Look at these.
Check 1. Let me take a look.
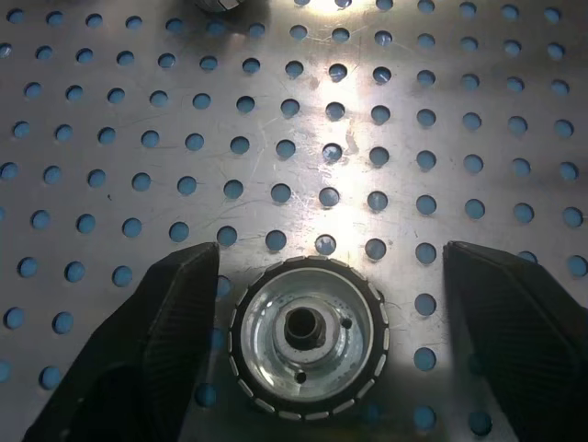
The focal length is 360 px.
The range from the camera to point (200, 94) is 124 millimeters.
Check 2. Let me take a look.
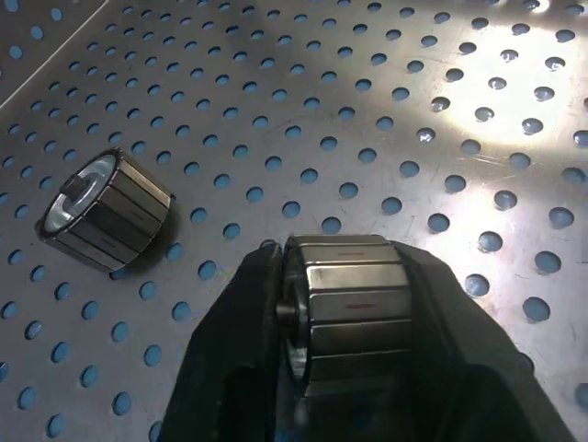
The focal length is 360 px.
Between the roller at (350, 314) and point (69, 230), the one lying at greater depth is point (69, 230).
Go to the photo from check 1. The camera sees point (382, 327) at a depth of 88 millimeters.
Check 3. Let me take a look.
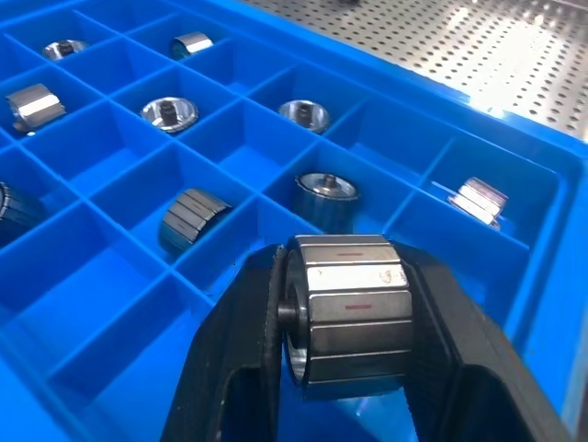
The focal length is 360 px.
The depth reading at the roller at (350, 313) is 70 millimeters.
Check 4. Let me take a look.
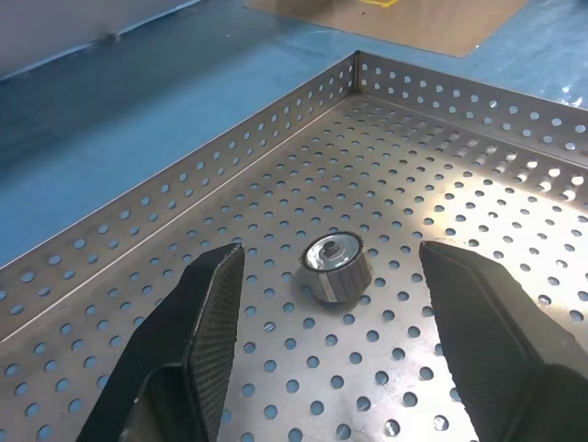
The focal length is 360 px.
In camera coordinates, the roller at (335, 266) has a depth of 183 millimeters.
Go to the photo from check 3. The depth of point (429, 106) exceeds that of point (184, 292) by 54 millimeters.
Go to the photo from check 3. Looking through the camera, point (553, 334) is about 113 millimeters away.
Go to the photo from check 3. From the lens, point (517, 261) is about 157 millimeters away.
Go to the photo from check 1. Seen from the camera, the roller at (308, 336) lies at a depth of 84 millimeters.
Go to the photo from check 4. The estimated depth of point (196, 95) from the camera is 377 millimeters.
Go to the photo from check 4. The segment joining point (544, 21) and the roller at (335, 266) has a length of 495 millimeters.
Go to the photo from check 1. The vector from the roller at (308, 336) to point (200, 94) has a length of 90 millimeters.
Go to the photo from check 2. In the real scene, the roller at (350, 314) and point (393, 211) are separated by 59 millimeters, point to point.
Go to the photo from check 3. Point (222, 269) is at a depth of 169 millimeters.
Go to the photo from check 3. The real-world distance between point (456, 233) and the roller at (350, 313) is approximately 123 millimeters.
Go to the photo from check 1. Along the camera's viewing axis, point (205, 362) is 100 millimeters out.
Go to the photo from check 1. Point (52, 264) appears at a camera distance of 108 millimeters.
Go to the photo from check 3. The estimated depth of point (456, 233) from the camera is 172 millimeters.
